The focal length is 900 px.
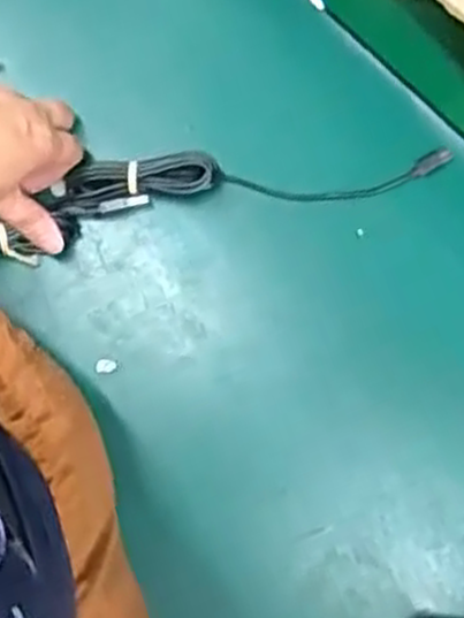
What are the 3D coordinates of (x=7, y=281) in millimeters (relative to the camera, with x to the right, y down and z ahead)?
(-136, -17, 549)

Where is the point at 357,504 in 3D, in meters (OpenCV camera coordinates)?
(0.073, 0.112, 0.549)

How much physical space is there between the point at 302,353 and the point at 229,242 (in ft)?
0.265

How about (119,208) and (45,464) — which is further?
(119,208)

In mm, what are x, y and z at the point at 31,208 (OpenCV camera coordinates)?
(-116, -58, 516)

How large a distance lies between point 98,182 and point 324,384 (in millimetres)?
183

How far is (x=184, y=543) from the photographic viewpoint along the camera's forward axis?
1.812 feet

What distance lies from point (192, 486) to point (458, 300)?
195 mm

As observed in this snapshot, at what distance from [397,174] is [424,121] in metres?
0.037

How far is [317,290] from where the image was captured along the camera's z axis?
21.95 inches

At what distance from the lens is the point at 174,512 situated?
554 mm

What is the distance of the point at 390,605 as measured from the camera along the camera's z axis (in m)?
0.538

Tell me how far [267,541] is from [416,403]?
0.119 m

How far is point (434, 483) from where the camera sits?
1.800 feet

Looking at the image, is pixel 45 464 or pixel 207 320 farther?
pixel 207 320

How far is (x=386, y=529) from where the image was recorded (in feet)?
1.791

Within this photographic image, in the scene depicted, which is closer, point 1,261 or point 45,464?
point 45,464

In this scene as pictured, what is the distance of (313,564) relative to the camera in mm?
547

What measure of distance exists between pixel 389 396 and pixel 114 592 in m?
0.205

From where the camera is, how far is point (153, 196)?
0.556 m

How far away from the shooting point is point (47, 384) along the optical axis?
1.315ft
